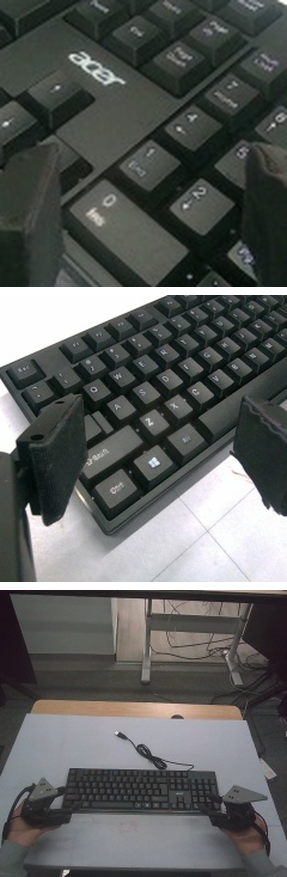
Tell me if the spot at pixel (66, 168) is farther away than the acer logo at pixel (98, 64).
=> no
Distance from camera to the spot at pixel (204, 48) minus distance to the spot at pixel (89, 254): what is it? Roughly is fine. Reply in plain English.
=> 4 centimeters.
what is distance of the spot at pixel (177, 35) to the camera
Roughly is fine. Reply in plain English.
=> Approximately 18 centimeters.
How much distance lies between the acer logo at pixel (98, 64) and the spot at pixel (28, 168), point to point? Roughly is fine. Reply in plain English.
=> About 8 centimeters.
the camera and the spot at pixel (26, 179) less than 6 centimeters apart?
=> no
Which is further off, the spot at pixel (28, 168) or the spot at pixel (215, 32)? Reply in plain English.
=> The spot at pixel (215, 32) is further away.
